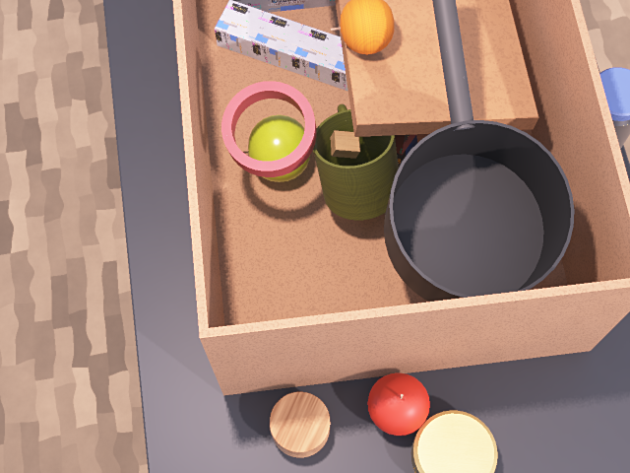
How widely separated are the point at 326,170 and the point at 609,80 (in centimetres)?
32.8

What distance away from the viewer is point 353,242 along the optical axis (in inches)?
42.19

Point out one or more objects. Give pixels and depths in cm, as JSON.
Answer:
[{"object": "block", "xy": [345, 144], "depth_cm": 100.7}]

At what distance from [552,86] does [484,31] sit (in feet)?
0.312

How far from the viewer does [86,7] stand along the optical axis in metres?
2.024

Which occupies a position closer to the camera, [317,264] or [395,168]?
[395,168]

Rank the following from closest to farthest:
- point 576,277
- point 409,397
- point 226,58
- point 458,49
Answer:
point 458,49 → point 409,397 → point 576,277 → point 226,58

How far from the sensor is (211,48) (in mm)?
1170

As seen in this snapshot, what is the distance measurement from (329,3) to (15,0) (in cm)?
109.5

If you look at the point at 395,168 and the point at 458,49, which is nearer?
the point at 458,49

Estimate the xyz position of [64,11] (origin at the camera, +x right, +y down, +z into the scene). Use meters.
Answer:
(-0.537, -0.482, 2.021)

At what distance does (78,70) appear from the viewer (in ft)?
6.446

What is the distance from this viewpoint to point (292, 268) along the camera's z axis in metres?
1.060

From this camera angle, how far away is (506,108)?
0.976 metres

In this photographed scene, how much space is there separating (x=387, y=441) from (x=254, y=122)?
407 millimetres

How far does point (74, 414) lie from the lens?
5.554 ft

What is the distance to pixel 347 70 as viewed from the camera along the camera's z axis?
992mm

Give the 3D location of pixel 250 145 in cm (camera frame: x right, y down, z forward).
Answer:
(-7.2, -10.2, 105.6)
